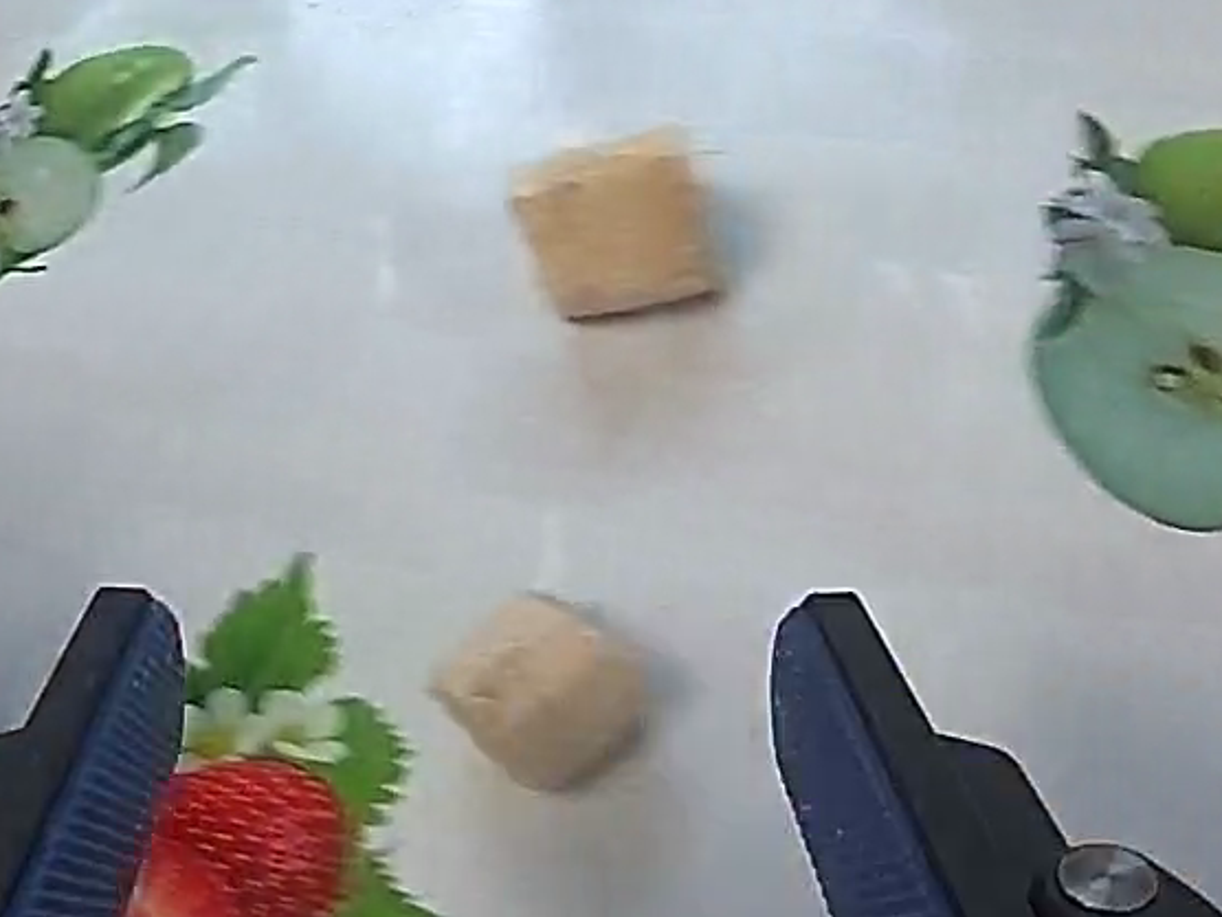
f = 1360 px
Could a parallel gripper set to 49 mm close around the beige block at (609, 221)?
(A) Yes (B) No
(A)
